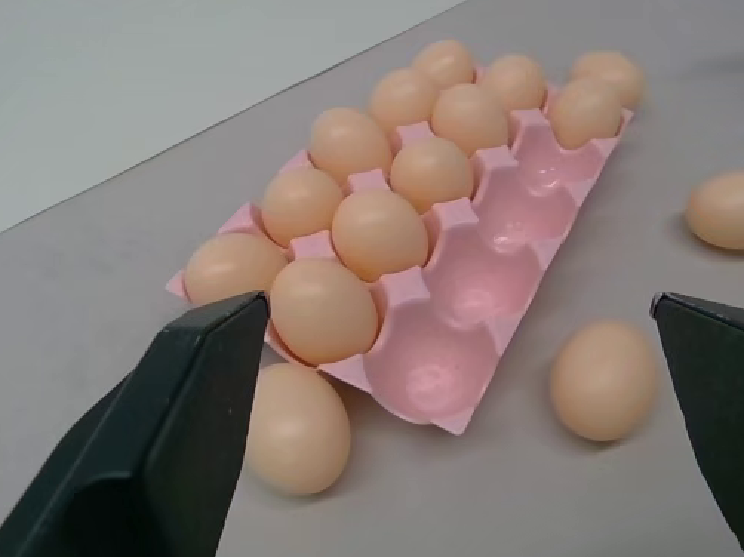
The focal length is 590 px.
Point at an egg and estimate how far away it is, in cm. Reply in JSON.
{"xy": [605, 368], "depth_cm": 20.1}
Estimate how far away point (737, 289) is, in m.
0.262
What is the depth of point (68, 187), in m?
0.321
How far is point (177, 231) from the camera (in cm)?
29.7
